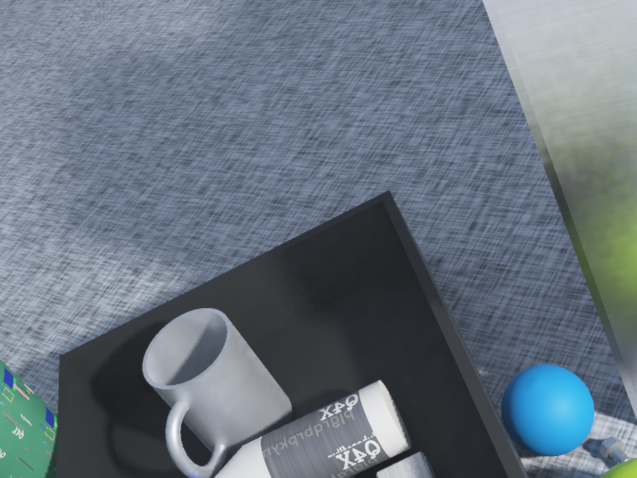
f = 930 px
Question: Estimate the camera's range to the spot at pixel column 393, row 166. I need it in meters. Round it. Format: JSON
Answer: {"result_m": 0.87}

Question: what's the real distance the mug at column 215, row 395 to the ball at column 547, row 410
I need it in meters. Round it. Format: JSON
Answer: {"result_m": 0.22}

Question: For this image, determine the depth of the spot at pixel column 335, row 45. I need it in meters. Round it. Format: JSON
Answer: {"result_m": 1.08}

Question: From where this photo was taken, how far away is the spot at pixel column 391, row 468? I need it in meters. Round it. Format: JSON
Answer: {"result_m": 0.61}

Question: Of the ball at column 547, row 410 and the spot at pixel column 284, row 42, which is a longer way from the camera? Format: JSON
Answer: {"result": "spot at pixel column 284, row 42"}

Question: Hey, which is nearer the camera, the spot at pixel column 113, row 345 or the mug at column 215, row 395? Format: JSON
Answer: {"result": "mug at column 215, row 395"}

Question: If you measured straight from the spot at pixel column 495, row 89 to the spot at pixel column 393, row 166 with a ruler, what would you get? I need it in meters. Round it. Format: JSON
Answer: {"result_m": 0.12}

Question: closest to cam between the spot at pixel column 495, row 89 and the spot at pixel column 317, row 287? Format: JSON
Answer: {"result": "spot at pixel column 317, row 287"}

